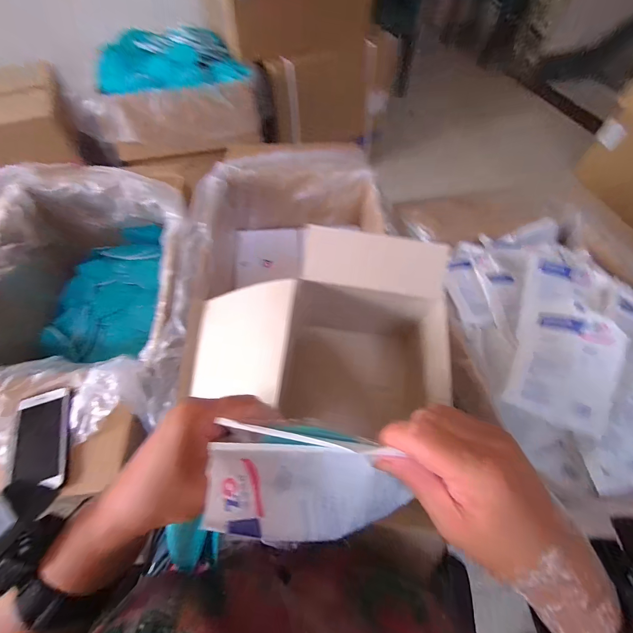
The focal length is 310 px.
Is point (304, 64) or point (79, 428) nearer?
point (79, 428)

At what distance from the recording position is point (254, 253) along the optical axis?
101.9 centimetres

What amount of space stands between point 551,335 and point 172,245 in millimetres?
763

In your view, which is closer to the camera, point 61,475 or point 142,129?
point 61,475

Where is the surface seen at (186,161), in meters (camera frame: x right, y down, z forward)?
(-0.455, -0.542, 1.079)

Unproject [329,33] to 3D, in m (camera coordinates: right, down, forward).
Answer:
(0.052, -1.127, 1.230)

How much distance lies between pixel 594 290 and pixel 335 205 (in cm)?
66.6

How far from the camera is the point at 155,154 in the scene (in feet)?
4.24

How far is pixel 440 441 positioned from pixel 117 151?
5.118 feet

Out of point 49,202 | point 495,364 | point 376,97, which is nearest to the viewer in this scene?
point 495,364

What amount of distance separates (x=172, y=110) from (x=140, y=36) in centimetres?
30.5

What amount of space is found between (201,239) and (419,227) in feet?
1.67

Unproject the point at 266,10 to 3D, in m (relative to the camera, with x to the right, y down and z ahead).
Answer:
(-0.180, -1.106, 1.113)

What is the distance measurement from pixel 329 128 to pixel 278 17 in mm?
443

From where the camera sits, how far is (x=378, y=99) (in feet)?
4.63

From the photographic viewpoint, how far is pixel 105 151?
1.23m

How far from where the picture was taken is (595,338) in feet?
1.53

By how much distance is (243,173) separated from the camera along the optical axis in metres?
0.81

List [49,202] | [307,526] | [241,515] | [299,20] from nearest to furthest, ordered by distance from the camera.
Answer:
1. [241,515]
2. [307,526]
3. [49,202]
4. [299,20]

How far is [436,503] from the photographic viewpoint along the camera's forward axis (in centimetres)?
19.3

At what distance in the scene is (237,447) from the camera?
0.21m

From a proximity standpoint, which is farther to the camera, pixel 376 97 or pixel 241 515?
pixel 376 97

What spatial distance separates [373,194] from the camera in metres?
0.82
